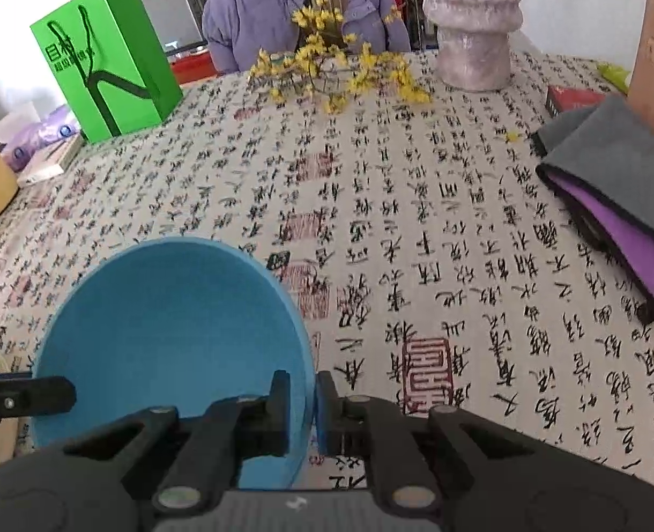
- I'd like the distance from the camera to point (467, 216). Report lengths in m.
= 0.347
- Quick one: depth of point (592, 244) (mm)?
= 298
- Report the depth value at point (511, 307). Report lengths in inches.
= 11.2
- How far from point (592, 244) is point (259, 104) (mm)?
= 473
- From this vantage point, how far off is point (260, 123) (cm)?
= 51.6
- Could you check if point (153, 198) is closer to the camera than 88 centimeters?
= yes
